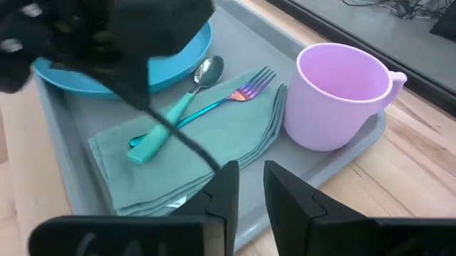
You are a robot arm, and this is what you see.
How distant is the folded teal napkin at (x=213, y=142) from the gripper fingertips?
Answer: about 6.4 inches
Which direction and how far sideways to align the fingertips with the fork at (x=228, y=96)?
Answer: 0.5 inches to the left
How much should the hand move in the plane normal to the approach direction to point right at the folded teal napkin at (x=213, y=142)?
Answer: 1.2 inches to the left; 2.1 inches down
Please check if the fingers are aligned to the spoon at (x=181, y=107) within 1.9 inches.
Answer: no
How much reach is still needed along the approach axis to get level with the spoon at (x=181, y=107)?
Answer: about 7.3 inches
